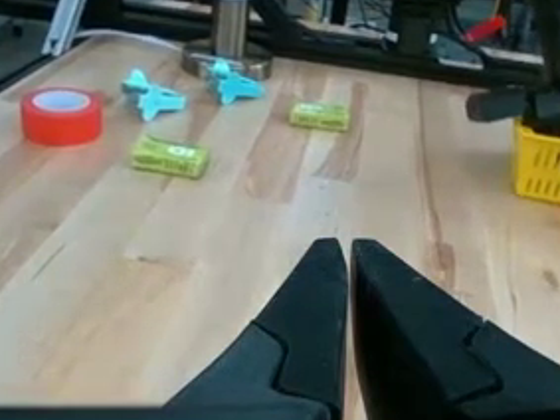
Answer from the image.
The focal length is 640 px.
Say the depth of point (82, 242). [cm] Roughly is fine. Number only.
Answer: 38
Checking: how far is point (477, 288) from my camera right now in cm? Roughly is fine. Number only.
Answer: 39
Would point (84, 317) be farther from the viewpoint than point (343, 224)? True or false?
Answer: False
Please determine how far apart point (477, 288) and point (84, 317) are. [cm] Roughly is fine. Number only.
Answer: 22
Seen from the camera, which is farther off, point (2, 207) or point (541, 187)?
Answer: point (541, 187)
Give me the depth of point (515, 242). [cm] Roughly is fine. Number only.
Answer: 44
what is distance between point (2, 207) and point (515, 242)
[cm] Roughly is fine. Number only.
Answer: 34
